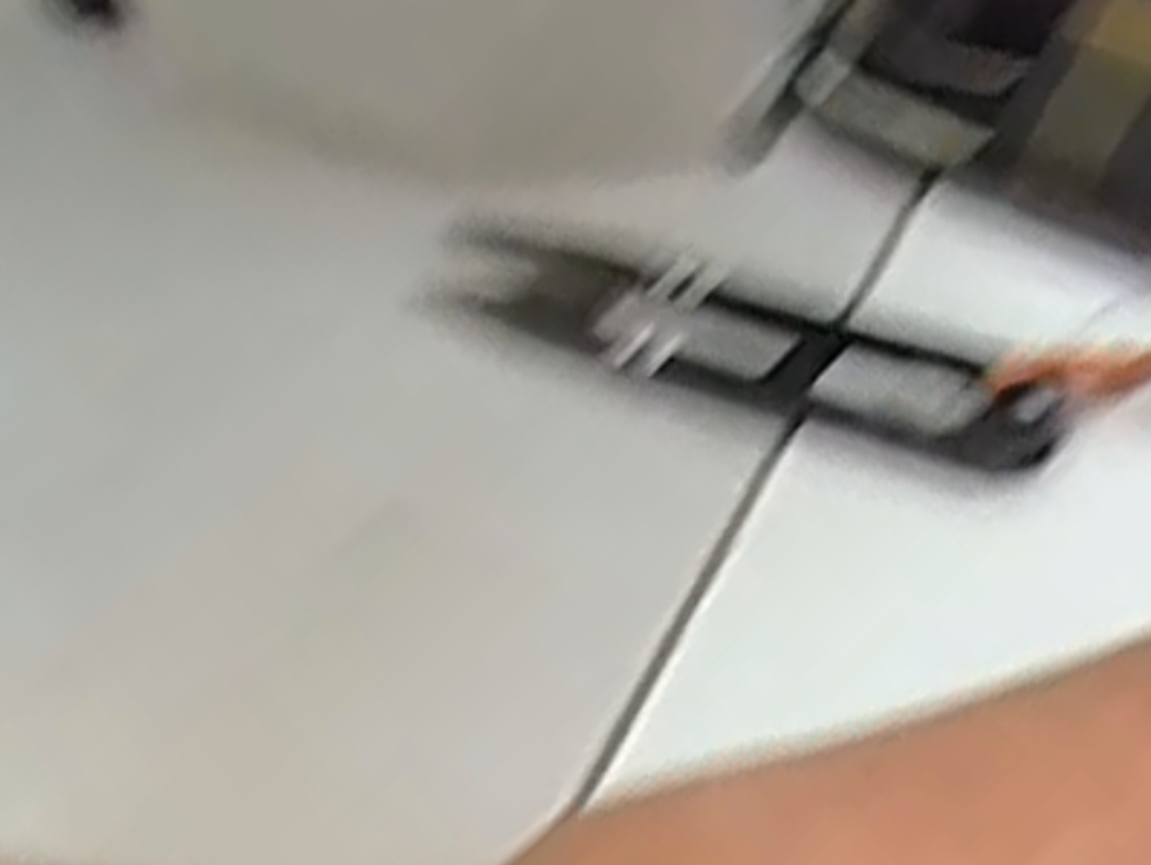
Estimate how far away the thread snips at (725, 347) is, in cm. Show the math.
Opposite edges: (455, 234), (1064, 404)
Real size ≈ 9.7 cm
Size in the image = sqrt((1064 - 455)^2 + (404 - 234)^2) = 632 px
Focal length ≈ 2100 px
Depth = focal length * real size / size in the image = 2100 * 9.7 / 632 = 32.2 cm
